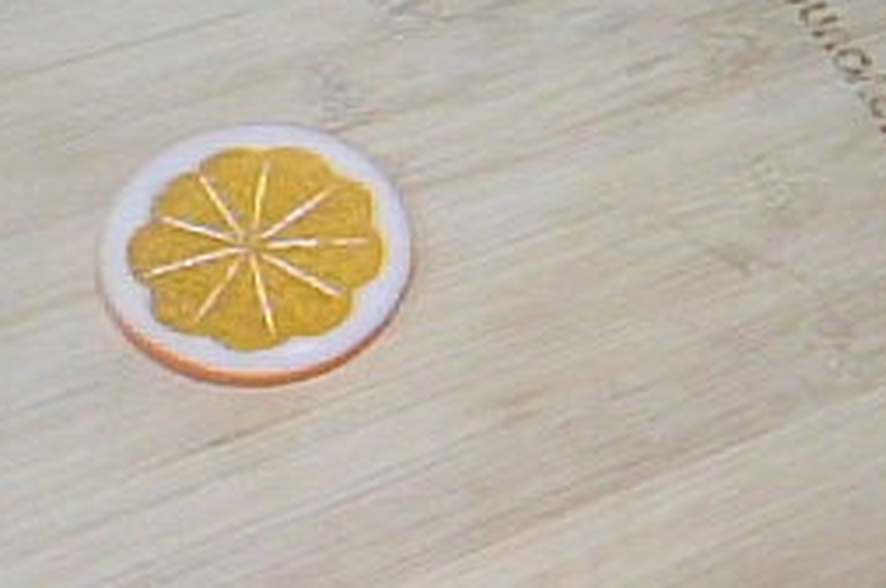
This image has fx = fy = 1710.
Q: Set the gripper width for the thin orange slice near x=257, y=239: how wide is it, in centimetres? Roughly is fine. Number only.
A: 6
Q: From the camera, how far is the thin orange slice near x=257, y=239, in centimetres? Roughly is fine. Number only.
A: 32
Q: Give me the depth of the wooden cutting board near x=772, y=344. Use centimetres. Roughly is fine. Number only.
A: 32
